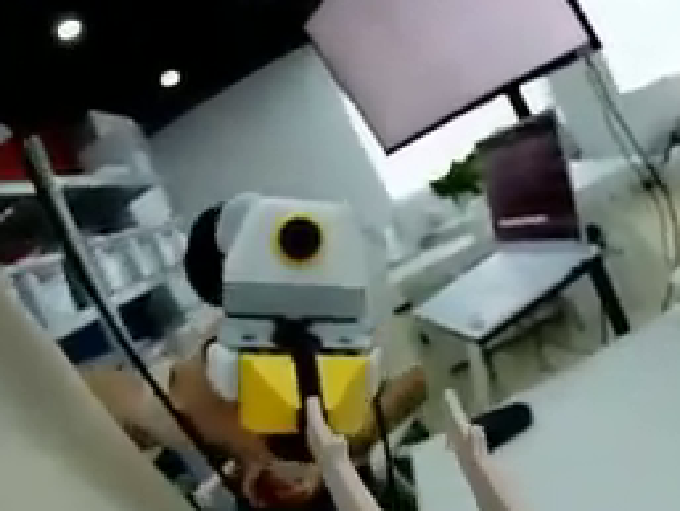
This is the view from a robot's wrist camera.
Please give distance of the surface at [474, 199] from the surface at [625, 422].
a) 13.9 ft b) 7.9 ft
b

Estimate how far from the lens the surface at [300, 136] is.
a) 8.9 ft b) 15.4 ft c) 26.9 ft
b

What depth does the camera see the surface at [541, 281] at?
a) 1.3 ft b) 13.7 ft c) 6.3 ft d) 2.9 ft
d

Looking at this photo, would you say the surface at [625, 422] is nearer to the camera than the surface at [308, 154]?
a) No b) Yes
b

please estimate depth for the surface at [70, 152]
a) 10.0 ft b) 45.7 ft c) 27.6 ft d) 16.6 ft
a

